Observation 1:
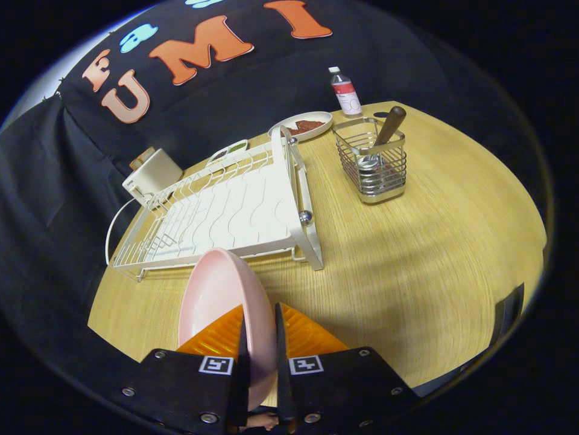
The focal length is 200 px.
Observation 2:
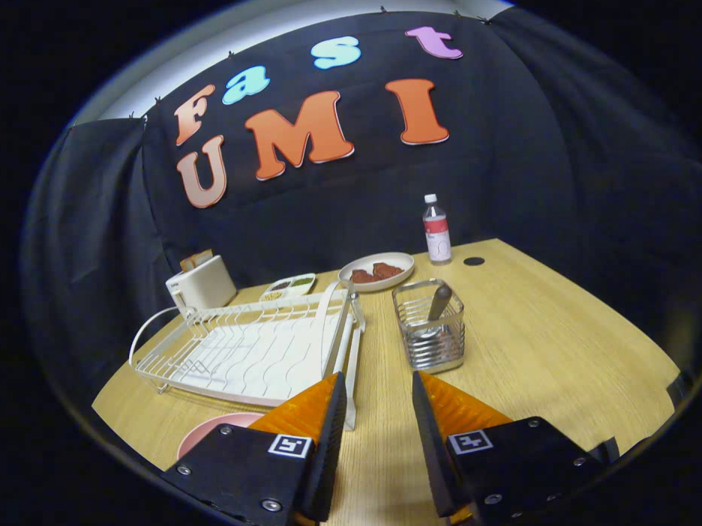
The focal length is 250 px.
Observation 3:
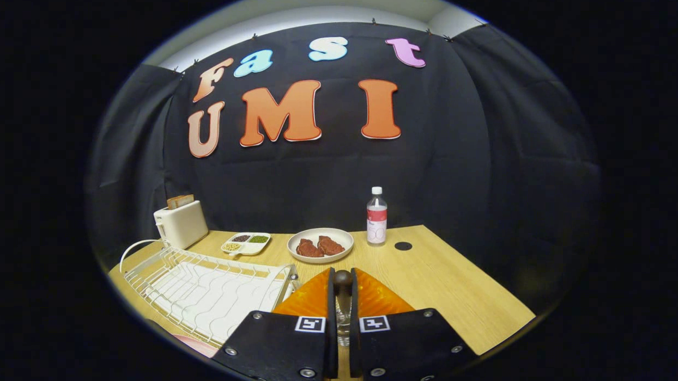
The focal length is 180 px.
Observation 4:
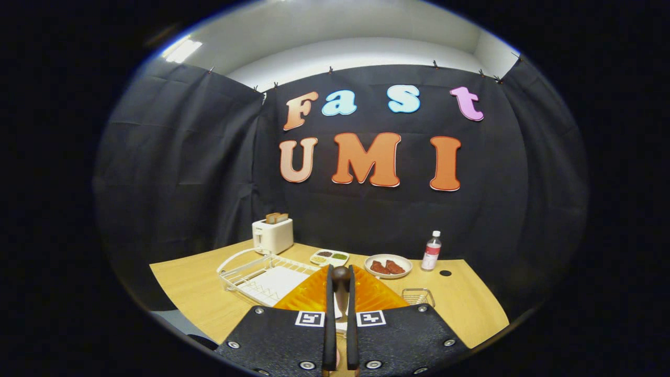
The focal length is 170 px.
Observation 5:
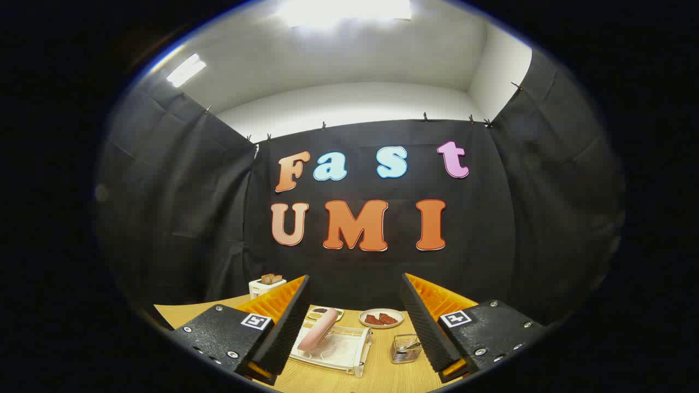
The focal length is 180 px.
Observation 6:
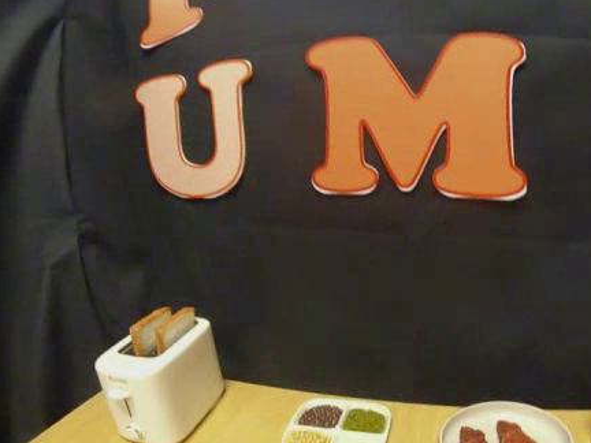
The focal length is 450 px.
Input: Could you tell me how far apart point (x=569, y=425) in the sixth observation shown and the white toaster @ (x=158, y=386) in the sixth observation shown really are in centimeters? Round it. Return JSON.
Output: {"value_cm": 60}
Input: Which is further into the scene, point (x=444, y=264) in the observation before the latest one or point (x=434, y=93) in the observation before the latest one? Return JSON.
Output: {"value": "point (x=434, y=93) in the observation before the latest one"}
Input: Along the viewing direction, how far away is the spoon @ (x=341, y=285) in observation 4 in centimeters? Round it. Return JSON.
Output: {"value_cm": 12}
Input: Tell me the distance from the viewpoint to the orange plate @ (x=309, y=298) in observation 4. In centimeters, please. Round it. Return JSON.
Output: {"value_cm": 9}
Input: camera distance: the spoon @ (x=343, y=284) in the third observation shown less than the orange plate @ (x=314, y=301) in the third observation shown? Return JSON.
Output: {"value": false}
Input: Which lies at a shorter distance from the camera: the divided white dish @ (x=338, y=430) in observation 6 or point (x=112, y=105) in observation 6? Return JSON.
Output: {"value": "divided white dish @ (x=338, y=430) in observation 6"}
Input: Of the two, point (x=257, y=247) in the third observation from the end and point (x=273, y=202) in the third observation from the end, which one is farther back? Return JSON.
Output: {"value": "point (x=273, y=202) in the third observation from the end"}
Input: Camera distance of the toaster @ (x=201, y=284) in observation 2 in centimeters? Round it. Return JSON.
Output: {"value_cm": 57}
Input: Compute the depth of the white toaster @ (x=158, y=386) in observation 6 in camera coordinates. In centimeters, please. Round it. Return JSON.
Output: {"value_cm": 54}
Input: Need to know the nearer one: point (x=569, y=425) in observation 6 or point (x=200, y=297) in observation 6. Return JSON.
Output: {"value": "point (x=569, y=425) in observation 6"}
